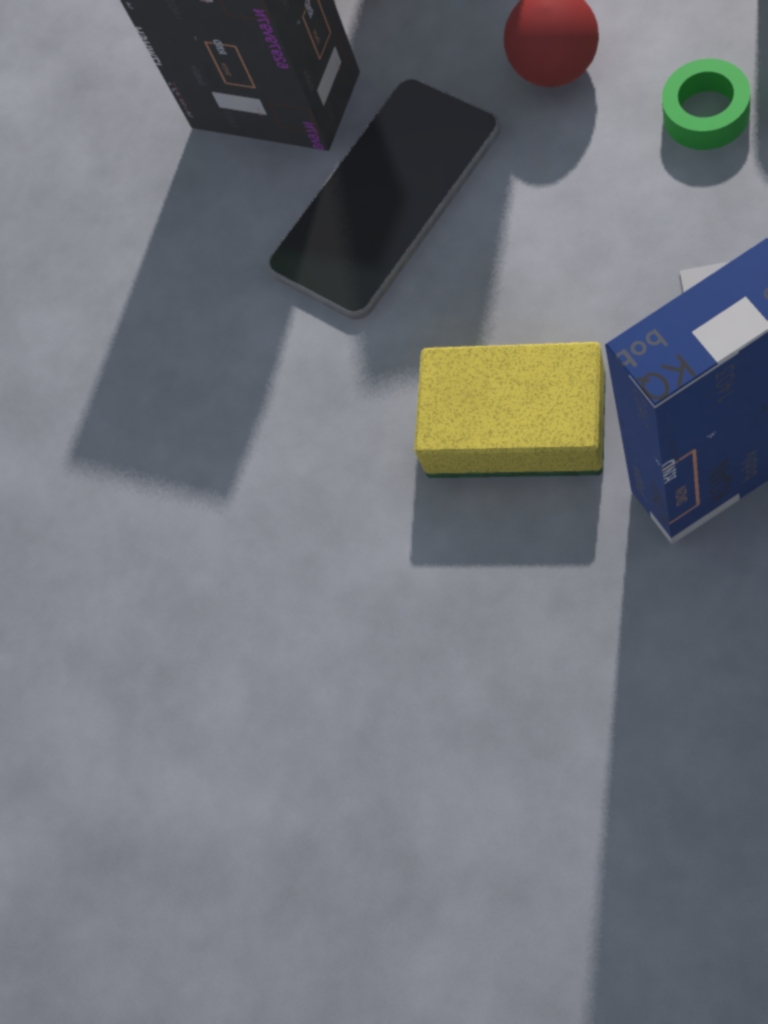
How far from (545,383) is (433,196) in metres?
0.16

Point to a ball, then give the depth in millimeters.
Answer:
(551, 40), 876 millimeters

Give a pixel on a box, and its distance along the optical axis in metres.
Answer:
(697, 396), 0.661 metres

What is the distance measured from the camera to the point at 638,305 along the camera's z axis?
2.812 feet

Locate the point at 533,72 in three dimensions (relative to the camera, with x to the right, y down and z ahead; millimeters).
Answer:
(88, -259, 892)

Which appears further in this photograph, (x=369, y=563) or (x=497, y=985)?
(x=369, y=563)

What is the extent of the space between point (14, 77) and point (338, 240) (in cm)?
28.2

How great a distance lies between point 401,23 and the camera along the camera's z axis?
967 mm

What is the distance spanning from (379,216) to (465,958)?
431 mm

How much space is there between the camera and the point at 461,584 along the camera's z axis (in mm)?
819

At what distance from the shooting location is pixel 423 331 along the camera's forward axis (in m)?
0.88

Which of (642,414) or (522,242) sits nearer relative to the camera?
(642,414)

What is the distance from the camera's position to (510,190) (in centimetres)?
90.3

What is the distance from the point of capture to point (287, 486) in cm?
86.4

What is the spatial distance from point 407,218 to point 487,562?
22.2 centimetres

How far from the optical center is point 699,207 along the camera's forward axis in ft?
2.86

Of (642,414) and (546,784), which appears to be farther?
(546,784)

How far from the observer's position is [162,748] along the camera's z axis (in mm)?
822

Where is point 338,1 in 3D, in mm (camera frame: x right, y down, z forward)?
(-30, -332, 984)
